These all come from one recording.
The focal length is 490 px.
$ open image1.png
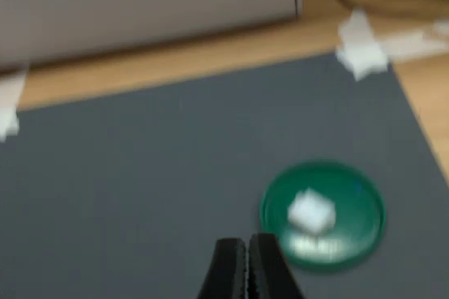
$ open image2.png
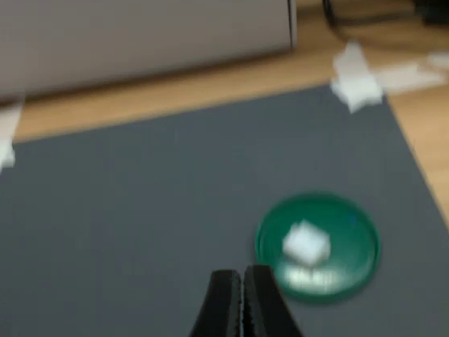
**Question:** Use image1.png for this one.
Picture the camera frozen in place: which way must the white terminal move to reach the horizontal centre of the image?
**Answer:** left

